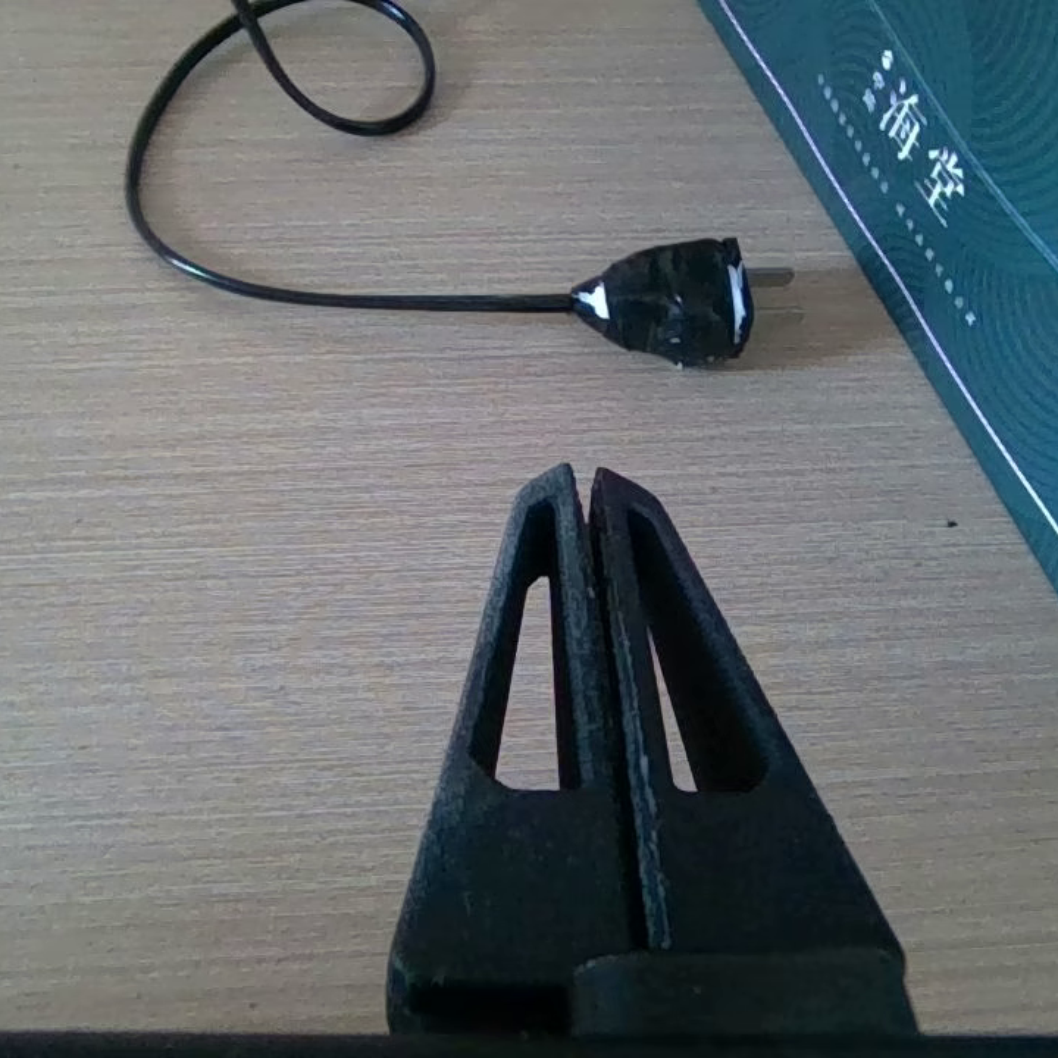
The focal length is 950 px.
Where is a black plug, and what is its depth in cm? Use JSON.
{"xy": [667, 303], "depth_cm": 25.5}
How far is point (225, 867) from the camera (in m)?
0.207
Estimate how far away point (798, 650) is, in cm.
23.9
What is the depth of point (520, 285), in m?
0.278
